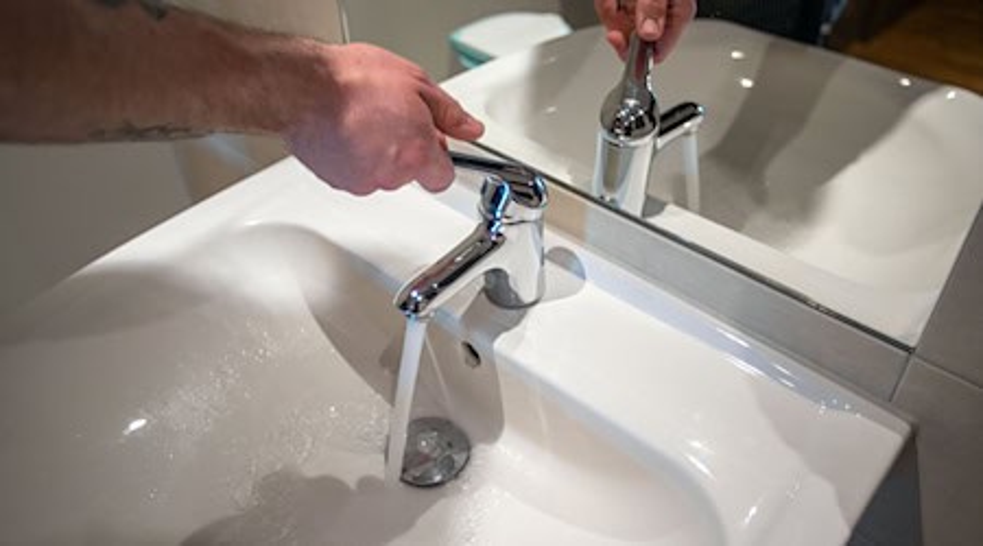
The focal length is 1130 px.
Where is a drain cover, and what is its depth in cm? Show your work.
Pixel: (433, 453)
Opposite edges: (411, 483), (453, 424)
Apparent size = sqrt((453 - 411)**2 + (483 - 424)**2) = 72 px
Physical size ~ 5.8 cm
Distance = focal length * physical size / apparent size = 1130 * 5.8 / 72 = 91.0 cm
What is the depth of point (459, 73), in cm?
100.0
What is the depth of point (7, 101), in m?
0.633
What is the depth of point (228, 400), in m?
0.903
